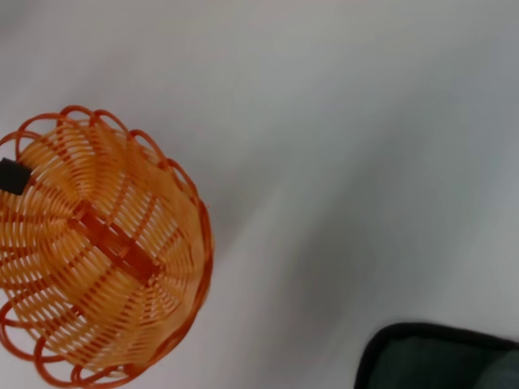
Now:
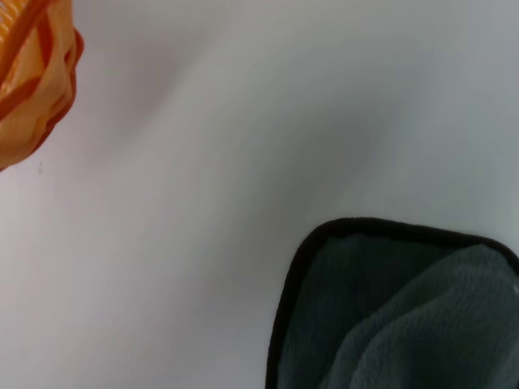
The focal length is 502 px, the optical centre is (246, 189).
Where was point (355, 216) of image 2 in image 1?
[406, 323]
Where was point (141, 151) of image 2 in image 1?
[236, 273]
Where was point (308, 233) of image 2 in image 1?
[370, 337]
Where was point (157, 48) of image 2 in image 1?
[244, 193]
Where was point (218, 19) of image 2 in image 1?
[289, 170]
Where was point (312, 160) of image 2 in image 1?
[369, 278]
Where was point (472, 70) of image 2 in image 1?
[492, 204]
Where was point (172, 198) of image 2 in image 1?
[261, 309]
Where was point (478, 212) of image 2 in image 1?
[505, 318]
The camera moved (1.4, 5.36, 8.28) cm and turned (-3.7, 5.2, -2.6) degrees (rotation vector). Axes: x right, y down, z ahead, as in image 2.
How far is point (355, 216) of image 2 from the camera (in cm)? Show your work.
In image 1: (406, 323)
Lens distortion: small
Without the rotation = (406, 323) rotated by (3.7, -5.2, 2.6) degrees = (350, 292)
Shift in y = 292 − 216 = 76 px
Pixels from centre = 292 − 189 = 103 px
Depth = (focal length × move down − pixels from centre × move ahead) / shift = (502 × 5.36 − 103 × 8.28) / 76 = (2690.72 − 852.84) / 76 = 1837.88 / 76 = 24.2 cm
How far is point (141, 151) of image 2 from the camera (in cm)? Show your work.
In image 1: (236, 273)
Lens distortion: small
Without the rotation = (236, 273) rotated by (3.7, -5.2, 2.6) degrees = (187, 239)
Shift in y = 239 − 151 = 88 px
Pixels from centre = 239 − 189 = 50 px
Depth = (focal length × move down − pixels from centre × move ahead) / shift = (502 × 5.36 − 50 × 8.28) / 88 = (2690.72 − 414) / 88 = 2276.72 / 88 = 25.9 cm
